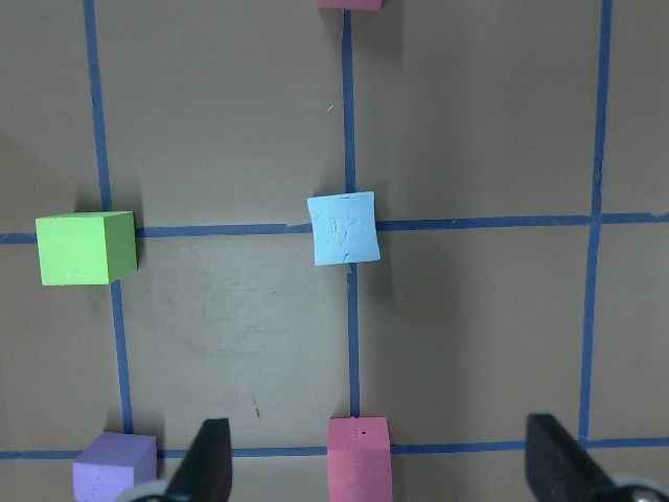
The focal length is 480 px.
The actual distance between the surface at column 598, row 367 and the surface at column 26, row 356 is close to 23.5 inches.
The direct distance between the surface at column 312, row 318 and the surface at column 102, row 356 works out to 8.8 inches.
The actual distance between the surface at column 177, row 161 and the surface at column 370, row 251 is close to 8.3 inches.
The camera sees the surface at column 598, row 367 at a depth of 19.7 inches.
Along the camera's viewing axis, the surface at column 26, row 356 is 20.0 inches out.
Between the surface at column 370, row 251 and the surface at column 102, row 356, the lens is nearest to the surface at column 370, row 251.
